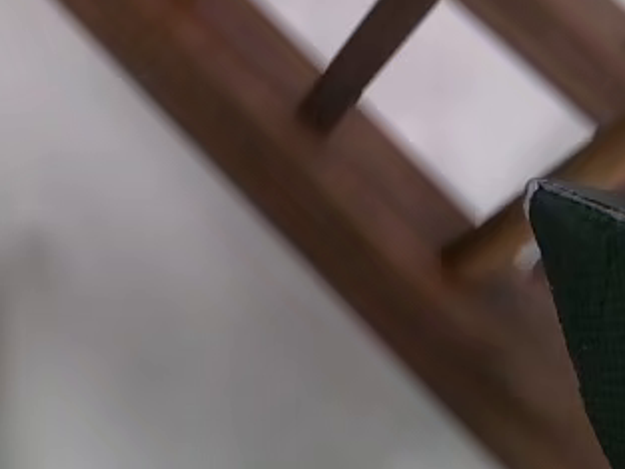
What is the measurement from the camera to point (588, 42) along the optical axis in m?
0.209

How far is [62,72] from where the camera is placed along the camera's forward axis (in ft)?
0.480

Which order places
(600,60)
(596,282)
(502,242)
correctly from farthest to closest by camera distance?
(600,60)
(502,242)
(596,282)

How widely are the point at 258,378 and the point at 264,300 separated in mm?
15

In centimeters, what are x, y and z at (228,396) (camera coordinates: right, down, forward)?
(-1.4, 2.6, 12.9)

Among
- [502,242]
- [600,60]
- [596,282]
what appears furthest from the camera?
[600,60]

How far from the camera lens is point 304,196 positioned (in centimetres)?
14.6

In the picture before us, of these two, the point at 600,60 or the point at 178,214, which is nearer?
the point at 178,214

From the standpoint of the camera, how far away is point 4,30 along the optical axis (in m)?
0.145

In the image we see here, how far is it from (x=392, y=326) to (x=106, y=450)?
0.056 meters

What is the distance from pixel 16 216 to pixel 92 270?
0.62 inches

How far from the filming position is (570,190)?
0.104 meters

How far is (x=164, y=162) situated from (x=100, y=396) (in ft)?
0.157

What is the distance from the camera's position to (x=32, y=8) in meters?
0.150

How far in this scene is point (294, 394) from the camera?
135 mm

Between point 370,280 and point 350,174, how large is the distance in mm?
19

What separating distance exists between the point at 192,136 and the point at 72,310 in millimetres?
45

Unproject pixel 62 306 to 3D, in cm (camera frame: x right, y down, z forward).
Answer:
(-4.0, 1.2, 12.2)

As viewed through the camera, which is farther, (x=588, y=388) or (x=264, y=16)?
(x=264, y=16)

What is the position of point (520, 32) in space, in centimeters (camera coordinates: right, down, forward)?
(5.3, -5.3, 21.3)

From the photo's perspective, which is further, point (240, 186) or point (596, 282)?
point (240, 186)

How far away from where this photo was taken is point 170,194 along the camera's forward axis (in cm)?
14.4

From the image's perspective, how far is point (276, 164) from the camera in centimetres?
14.6
